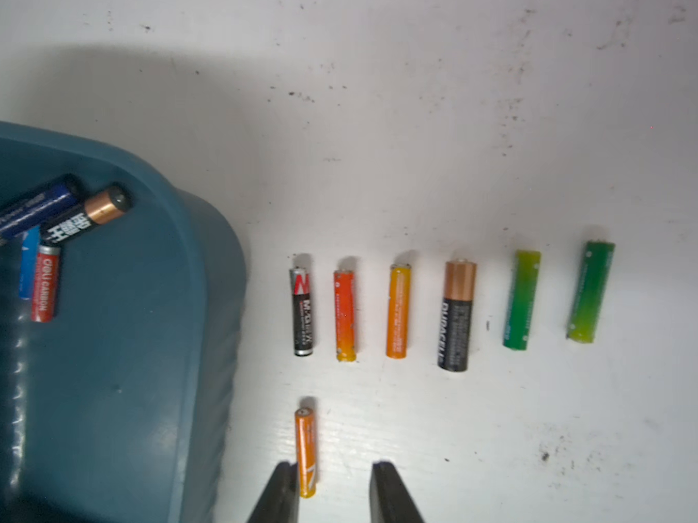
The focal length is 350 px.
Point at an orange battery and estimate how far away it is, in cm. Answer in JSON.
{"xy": [306, 439], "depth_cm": 18.1}
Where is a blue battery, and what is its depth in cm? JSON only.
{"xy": [33, 209], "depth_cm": 18.3}
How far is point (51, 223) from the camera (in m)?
0.186
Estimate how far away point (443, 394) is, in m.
0.175
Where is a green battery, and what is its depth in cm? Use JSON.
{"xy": [599, 252], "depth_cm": 15.1}
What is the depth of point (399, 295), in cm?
16.5
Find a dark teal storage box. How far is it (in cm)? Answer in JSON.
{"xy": [37, 441], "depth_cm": 21.8}
